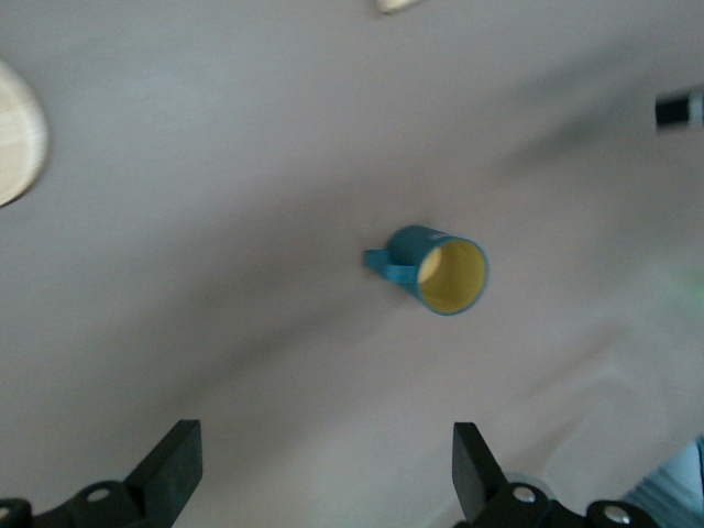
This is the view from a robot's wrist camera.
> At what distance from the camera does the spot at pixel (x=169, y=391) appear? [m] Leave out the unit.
0.414
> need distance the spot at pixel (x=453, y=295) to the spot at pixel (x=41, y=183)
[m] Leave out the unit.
0.382
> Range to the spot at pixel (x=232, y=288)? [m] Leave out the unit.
0.408
